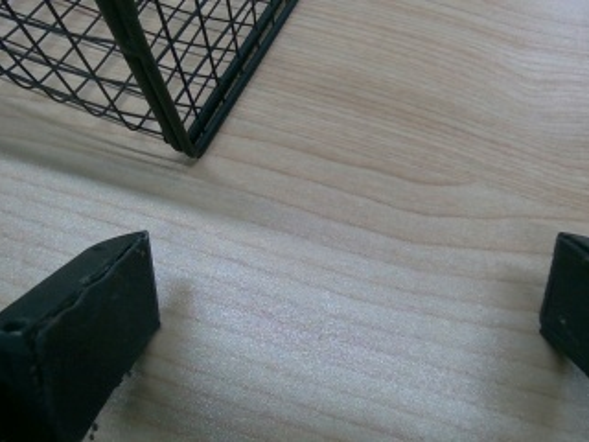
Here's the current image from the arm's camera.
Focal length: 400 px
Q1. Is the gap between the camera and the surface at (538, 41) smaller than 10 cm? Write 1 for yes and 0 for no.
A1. 0

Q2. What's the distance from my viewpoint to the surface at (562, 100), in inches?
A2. 4.8 in.

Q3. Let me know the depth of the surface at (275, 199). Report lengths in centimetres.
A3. 11.1 cm.

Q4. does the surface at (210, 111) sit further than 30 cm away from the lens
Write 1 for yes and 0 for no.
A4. 0

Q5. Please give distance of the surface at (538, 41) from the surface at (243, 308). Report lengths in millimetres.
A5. 134 mm.

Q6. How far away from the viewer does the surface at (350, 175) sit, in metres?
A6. 0.114 m.

